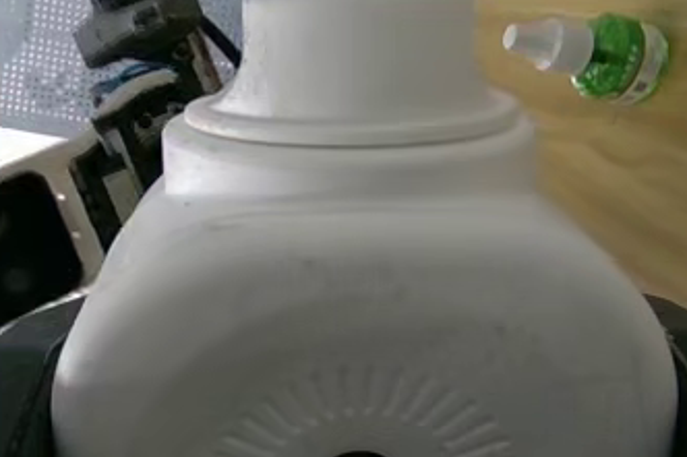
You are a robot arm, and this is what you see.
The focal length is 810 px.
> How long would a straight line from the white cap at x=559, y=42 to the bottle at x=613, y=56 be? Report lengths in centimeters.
3.2 cm.
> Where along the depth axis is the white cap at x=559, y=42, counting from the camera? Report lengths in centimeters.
43.3 cm.
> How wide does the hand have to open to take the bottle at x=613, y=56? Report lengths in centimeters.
3.9 cm.
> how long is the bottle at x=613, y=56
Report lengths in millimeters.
88 mm.
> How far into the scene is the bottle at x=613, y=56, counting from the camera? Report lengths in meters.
0.437 m.
